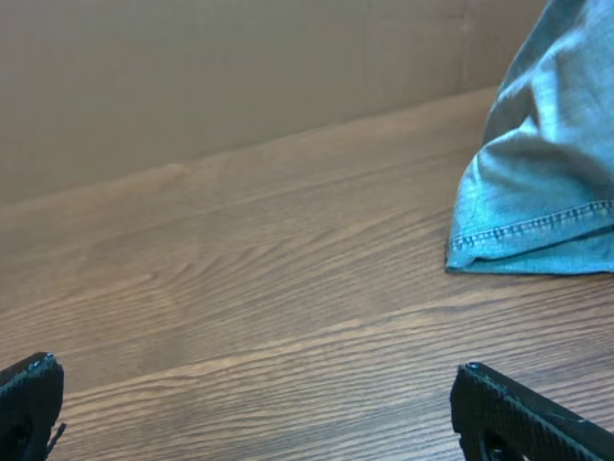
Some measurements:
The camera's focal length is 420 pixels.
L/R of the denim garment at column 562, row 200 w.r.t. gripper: Right
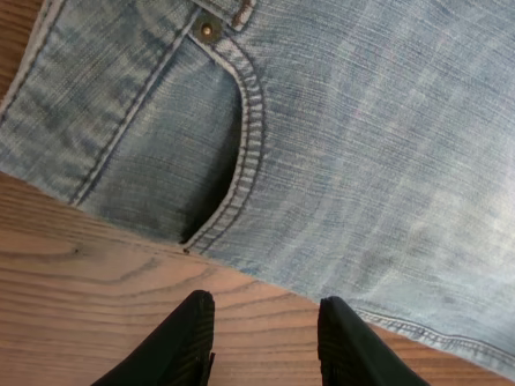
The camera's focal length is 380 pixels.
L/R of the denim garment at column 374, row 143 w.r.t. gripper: Right
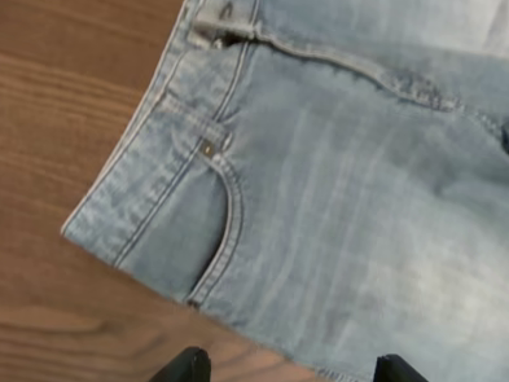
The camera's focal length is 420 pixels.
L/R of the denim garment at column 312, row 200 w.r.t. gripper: Right
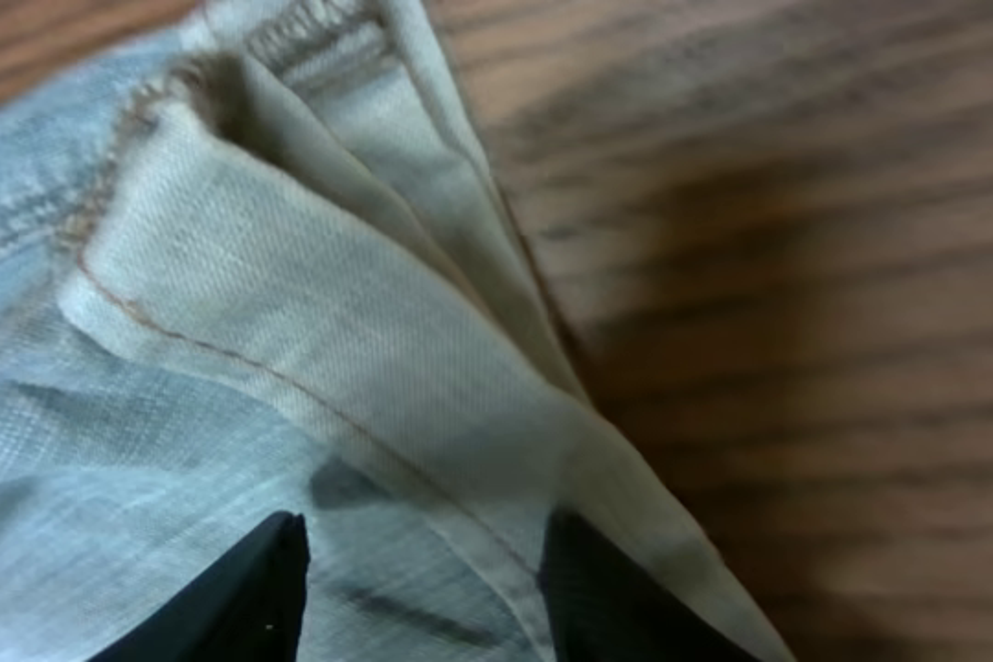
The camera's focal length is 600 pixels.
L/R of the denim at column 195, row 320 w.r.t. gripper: Left
